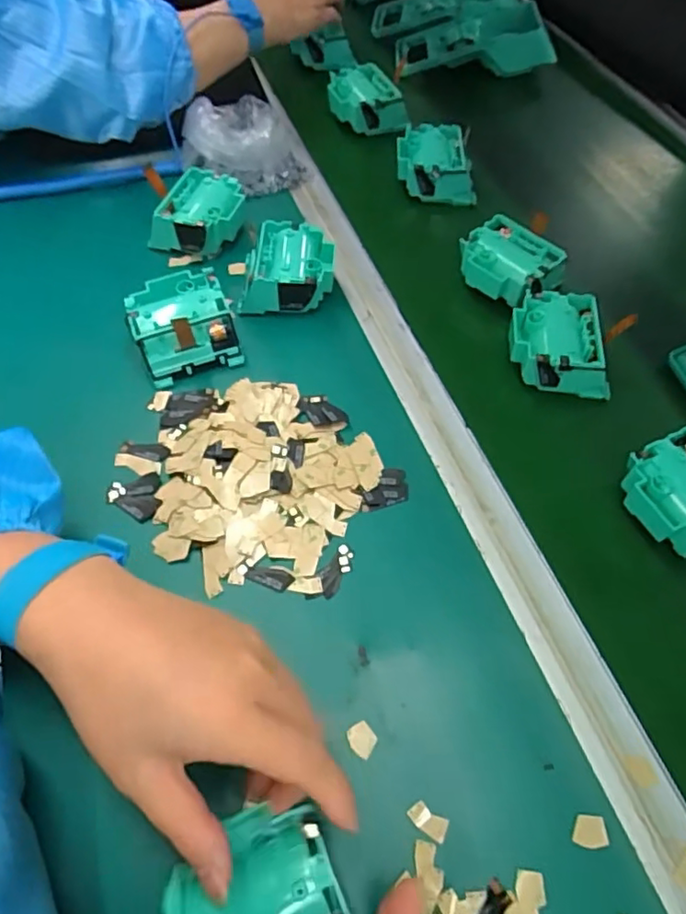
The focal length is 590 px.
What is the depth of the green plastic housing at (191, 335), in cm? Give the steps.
Opposite edges: (160, 277), (191, 375)
Physical size ~ 8.1 cm
Size in the image = sqrt((191 - 160)**2 + (375 - 277)**2) = 103 px
Depth = focal length * physical size / size in the image = 590 * 8.1 / 103 = 46.4 cm
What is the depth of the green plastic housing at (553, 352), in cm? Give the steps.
Opposite edges: (558, 291), (558, 394)
Physical size ~ 8.0 cm
Size in the image = 394 - 291 = 103 px
Depth = focal length * physical size / size in the image = 590 * 8.0 / 103 = 45.8 cm
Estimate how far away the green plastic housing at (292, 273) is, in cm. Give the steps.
Opposite edges: (245, 268), (334, 268)
Physical size ~ 7.5 cm
Size in the image = 334 - 245 = 89 px
Depth = focal length * physical size / size in the image = 590 * 7.5 / 89 = 49.7 cm
